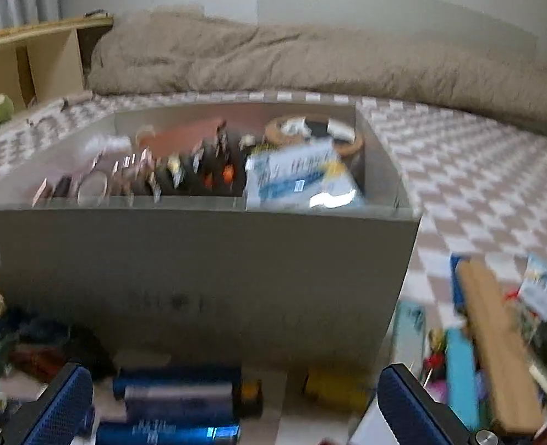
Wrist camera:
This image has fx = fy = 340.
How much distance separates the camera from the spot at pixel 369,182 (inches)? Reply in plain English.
I'd say 11 inches.
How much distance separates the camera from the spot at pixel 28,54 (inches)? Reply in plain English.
I'd say 36 inches.
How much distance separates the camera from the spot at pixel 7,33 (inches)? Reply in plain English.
I'd say 24 inches.
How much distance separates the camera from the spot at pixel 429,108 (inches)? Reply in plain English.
I'd say 35 inches.
